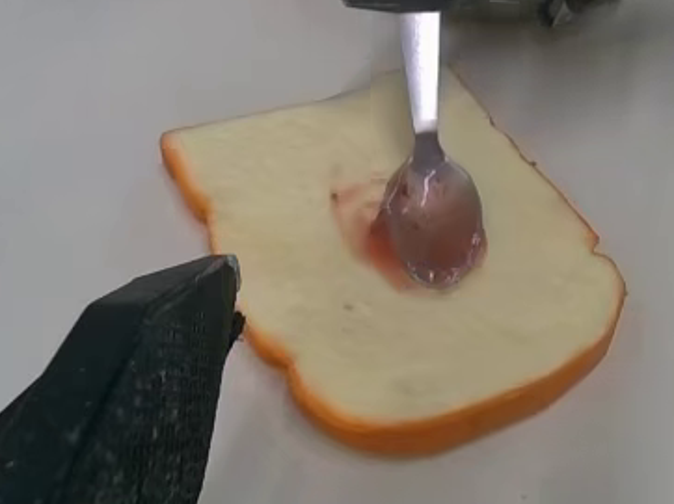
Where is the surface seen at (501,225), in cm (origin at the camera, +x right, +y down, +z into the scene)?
(4.9, -0.7, 21.5)

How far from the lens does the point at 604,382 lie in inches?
7.49

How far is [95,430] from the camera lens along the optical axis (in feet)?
0.22

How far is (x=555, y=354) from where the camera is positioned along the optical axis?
0.595 ft

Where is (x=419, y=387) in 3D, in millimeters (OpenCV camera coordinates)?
(20, 33, 177)

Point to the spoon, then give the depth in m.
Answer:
(431, 196), 0.201 m

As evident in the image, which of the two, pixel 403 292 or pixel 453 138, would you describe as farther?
pixel 453 138

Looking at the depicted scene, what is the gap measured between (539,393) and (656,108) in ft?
0.49

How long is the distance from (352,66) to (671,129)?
4.98 inches

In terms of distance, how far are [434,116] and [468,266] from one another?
47 mm

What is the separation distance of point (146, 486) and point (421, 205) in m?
0.14

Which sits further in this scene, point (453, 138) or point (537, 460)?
point (453, 138)

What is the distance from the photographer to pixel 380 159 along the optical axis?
0.779 ft

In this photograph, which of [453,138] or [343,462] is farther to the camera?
[453,138]

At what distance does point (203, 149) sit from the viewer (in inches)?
9.58

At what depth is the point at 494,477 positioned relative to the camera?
174 mm

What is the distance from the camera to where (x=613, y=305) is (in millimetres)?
192

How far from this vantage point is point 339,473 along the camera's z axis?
0.18m
